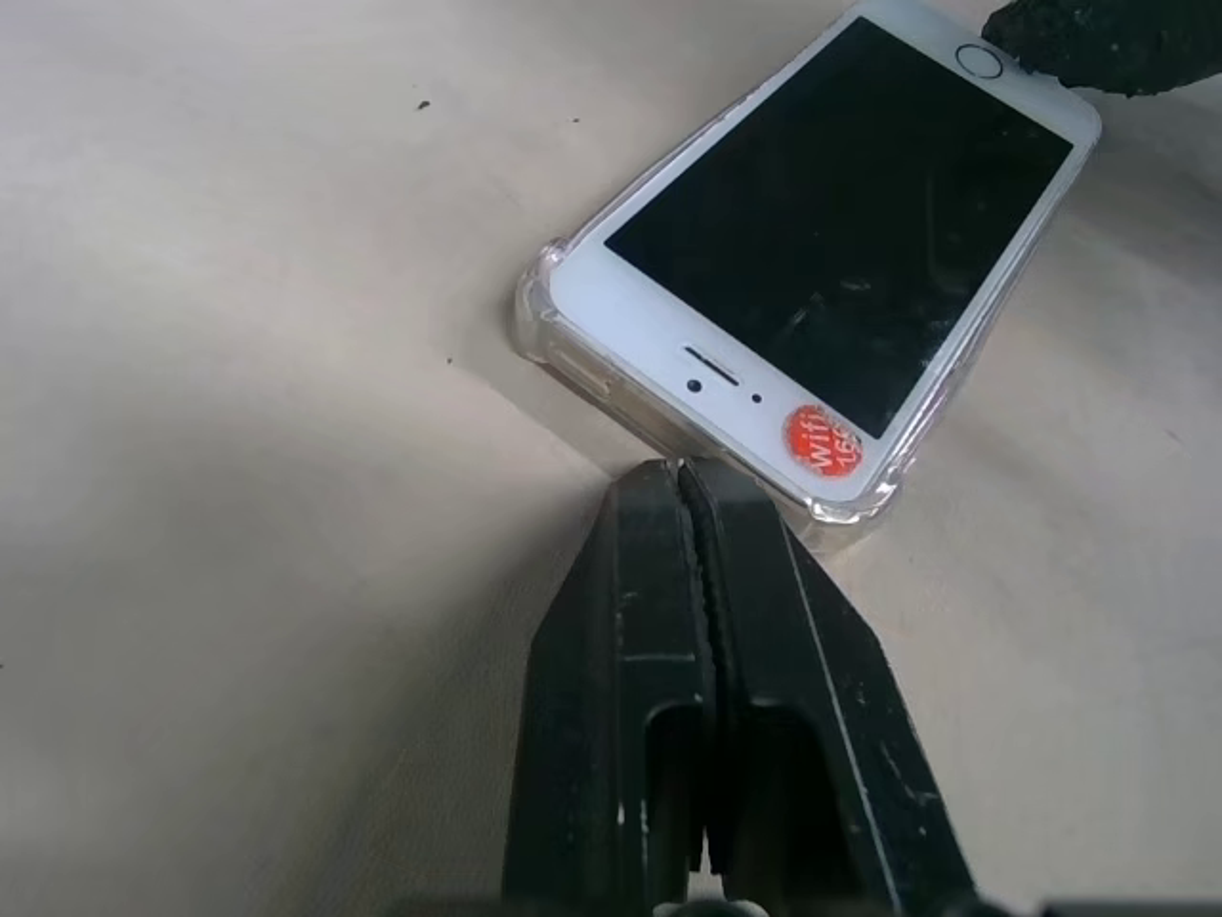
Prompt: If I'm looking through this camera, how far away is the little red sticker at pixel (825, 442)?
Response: 4.2 inches

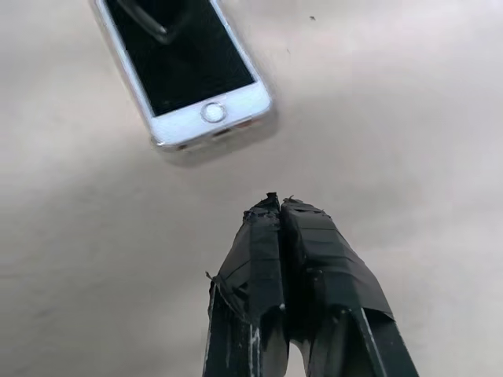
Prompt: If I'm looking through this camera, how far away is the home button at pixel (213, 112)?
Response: 5.3 inches

